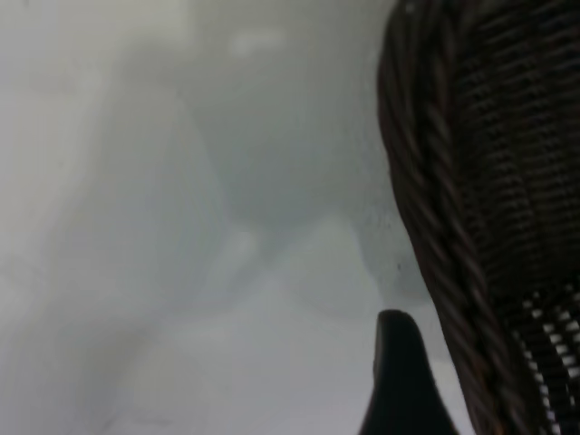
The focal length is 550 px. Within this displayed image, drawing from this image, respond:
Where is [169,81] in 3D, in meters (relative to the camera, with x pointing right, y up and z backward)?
(-0.052, 0.059, -0.230)

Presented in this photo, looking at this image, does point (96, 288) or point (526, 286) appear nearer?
point (96, 288)

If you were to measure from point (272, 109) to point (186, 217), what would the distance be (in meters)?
0.061

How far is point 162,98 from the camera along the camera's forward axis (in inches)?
9.12

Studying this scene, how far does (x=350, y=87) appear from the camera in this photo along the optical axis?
0.241 meters

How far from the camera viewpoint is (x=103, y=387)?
0.889 feet

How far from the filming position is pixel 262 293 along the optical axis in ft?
0.873

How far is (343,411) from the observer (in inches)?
11.63

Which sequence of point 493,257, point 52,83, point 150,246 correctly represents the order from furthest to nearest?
point 493,257 → point 150,246 → point 52,83

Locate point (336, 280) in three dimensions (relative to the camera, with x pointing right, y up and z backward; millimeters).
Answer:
(20, -27, -270)

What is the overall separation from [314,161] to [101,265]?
4.17 inches

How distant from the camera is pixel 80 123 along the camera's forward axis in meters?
0.230

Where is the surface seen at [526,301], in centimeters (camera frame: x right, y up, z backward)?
(11.6, -3.9, -28.0)

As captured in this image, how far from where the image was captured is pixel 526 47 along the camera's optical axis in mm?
242

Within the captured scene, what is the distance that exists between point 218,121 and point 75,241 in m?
0.082

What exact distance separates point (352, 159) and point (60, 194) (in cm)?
12.8

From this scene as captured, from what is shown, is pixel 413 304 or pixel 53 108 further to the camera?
pixel 413 304

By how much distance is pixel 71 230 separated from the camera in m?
0.244

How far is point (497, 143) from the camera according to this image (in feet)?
0.836

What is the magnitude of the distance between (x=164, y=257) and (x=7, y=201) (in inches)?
2.70

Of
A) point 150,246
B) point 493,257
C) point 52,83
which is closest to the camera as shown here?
point 52,83

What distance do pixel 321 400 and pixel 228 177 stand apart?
12.9 cm

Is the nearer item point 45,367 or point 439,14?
point 439,14
